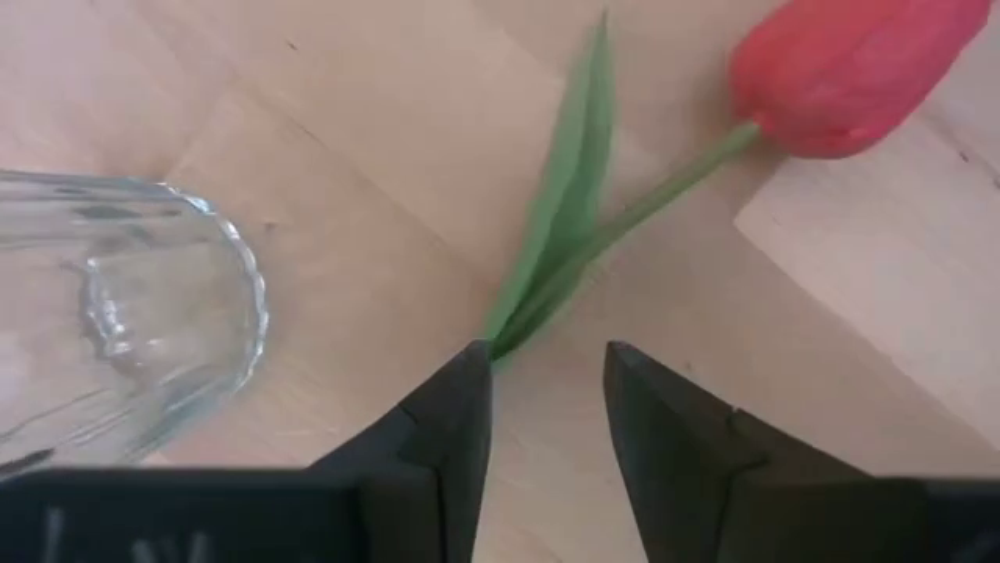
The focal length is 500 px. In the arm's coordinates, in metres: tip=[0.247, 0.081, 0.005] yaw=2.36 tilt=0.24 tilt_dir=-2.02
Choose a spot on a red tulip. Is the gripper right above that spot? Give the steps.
Red tulip: pixel (852, 63)
Where the gripper would land: (544, 344)
Gap right in the picture ≈ 0.058 m
Gap up in the picture ≈ 0.061 m
Picture right, in the arm's axes = (cos(yaw), sin(yaw)) = (cos(2.36), sin(2.36)) = (-0.710, 0.704)
Picture up, in the arm's axes = (-sin(yaw), cos(yaw)) = (-0.704, -0.710)
Move = gap right × picture right + gap up × picture up = 0.058 × (-0.710, 0.704) + 0.061 × (-0.704, -0.710) = (-0.084, -0.002) m
Target = tip + move = (0.247, 0.081) + (-0.084, -0.002) = (0.163, 0.079) m
Length of the move = √((-0.084)² + (-0.002)²) = 0.084 m
Lined up (within 0.02 m)? 0.084 ≥ 0.02, so no
